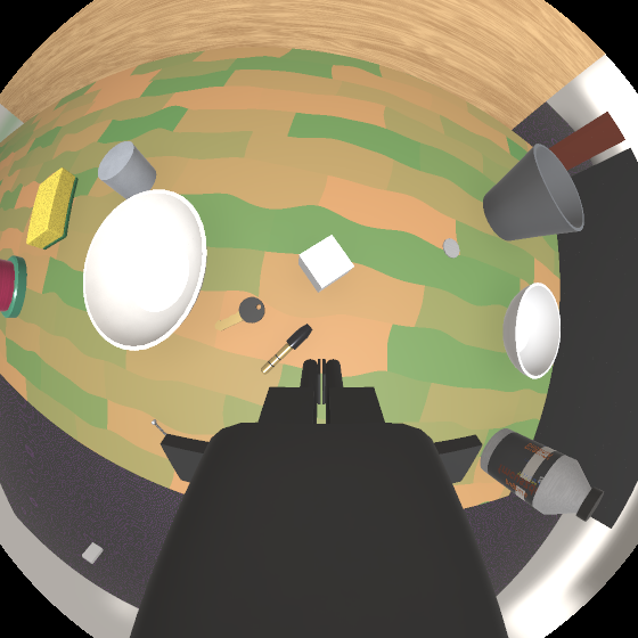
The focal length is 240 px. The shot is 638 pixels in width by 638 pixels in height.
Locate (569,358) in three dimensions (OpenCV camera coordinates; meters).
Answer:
(0.439, 0.069, 0.260)

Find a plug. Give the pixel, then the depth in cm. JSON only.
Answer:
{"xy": [288, 346], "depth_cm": 17.9}

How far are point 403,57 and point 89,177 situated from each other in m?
0.537

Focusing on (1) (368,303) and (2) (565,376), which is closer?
(1) (368,303)

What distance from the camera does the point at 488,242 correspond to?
20.8cm

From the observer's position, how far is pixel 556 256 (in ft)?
0.736

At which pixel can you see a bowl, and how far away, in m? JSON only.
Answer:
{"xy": [145, 269], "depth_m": 0.171}

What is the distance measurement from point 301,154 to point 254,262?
0.114 m

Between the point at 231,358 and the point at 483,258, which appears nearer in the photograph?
the point at 231,358

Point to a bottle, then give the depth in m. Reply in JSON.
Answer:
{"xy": [530, 469], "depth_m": 0.134}

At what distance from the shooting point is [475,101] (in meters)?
0.277

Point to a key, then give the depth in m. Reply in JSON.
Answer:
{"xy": [244, 313], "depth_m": 0.181}

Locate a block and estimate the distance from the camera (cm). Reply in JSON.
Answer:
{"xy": [325, 263], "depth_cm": 16.3}

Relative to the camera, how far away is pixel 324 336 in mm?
190

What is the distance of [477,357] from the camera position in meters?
0.205

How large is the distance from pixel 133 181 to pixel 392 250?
0.800 ft

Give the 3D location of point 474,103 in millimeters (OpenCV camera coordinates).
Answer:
(319, -442, 281)

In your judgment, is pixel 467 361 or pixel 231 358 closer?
pixel 231 358

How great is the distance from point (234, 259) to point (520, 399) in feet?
1.133

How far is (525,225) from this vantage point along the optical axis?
0.161 m

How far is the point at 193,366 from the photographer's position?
0.179m

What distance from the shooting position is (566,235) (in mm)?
276

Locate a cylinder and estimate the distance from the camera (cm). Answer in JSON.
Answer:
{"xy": [127, 170], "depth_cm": 13.3}
